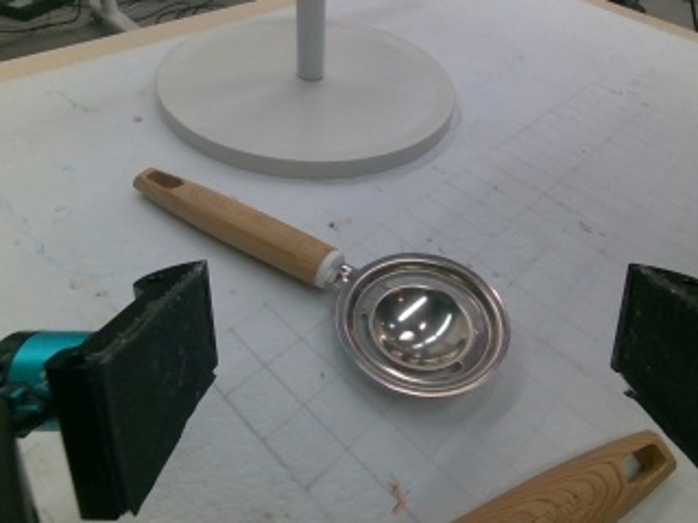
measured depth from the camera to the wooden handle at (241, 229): 22.4 cm
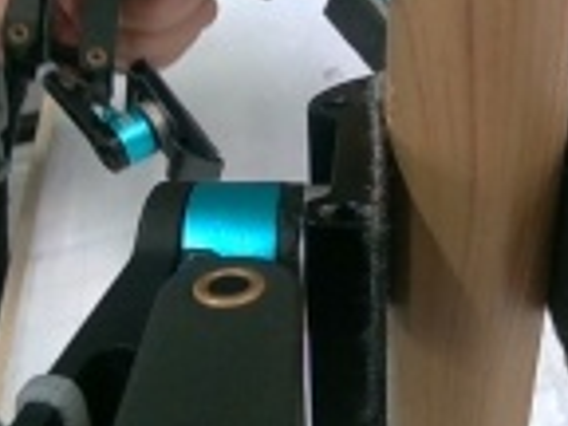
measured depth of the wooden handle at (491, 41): 8.1 cm
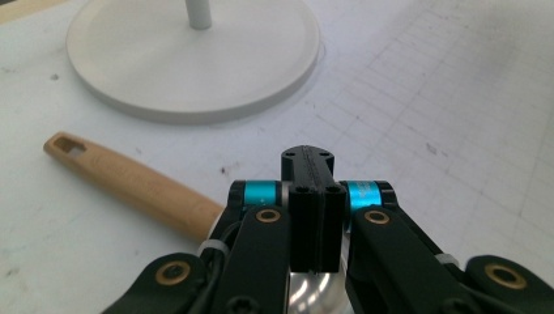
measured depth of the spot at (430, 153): 20.0 cm
